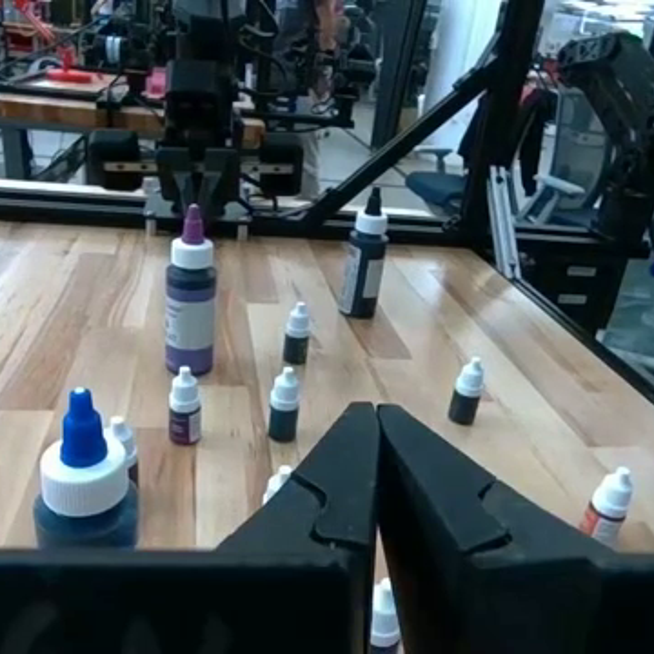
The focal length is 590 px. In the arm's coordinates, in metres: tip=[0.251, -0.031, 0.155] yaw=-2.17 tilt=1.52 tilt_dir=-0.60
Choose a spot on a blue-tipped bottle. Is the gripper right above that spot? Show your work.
Blue-tipped bottle: at (84, 502)
Spot straight below the gripper: below the image
Gap right in the image ≈ -0.083 m
Gap up in the image ≈ 0.061 m
Image right, in the arm's axes = (cos(yaw), sin(yaw)) = (cos(-2.17), sin(-2.17)) = (-0.564, -0.826)
Image up, in the arm's axes = (-sin(yaw), cos(yaw)) = (0.826, -0.564)
Move = gap right × image right + gap up × image up = -0.083 × (-0.564, -0.826) + 0.061 × (0.826, -0.564) = (0.097, 0.034) m
New position = tip + move = (0.251, -0.031) + (0.097, 0.034) = (0.348, 0.003) m
Length of the move = √(0.097² + 0.034²) = 0.103 m
Lined up (within 0.02 m)? 0.103 ≥ 0.02, so no
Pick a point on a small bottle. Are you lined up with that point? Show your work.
Small bottle: at (367, 237)
Spot straight below the gripper: below the image
Gap right in the image ≈ 0.028 m
Gap up in the image ≈ 0.417 m
Image right, in the arm's axes = (cos(yaw), sin(yaw)) = (cos(-2.17), sin(-2.17)) = (-0.564, -0.826)
Image up, in the arm's axes = (-sin(yaw), cos(yaw)) = (0.826, -0.564)
Move = gap right × image right + gap up × image up = 0.028 × (-0.564, -0.826) + 0.417 × (0.826, -0.564) = (0.329, -0.258) m
New position = tip + move = (0.251, -0.031) + (0.329, -0.258) = (0.580, -0.289) m
Length of the move = √(0.329² + (-0.258)²) = 0.418 m
Lined up (within 0.02 m)? 0.418 ≥ 0.02, so no
